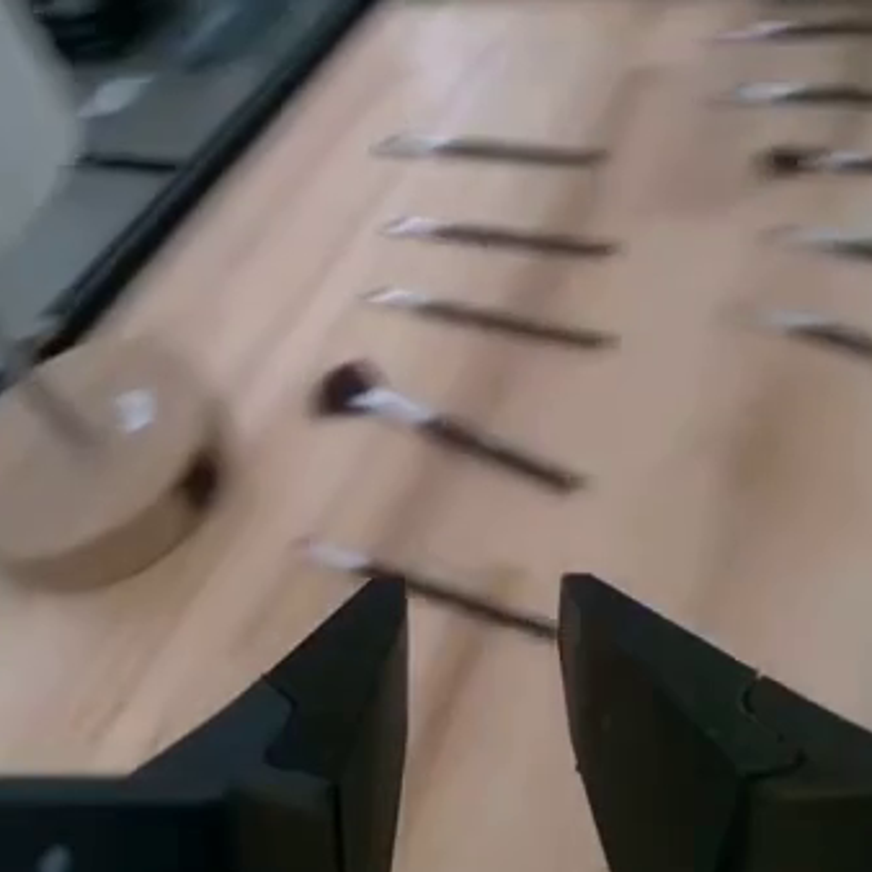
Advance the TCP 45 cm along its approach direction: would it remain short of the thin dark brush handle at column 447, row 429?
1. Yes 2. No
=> 2
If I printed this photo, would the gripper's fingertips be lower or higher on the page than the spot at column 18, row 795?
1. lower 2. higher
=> 2
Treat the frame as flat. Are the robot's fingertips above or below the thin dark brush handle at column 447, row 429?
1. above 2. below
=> 2
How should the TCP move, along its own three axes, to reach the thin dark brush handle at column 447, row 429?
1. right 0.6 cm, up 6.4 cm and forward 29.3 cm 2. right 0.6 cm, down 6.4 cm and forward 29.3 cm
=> 2
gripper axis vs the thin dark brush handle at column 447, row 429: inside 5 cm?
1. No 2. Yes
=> 1
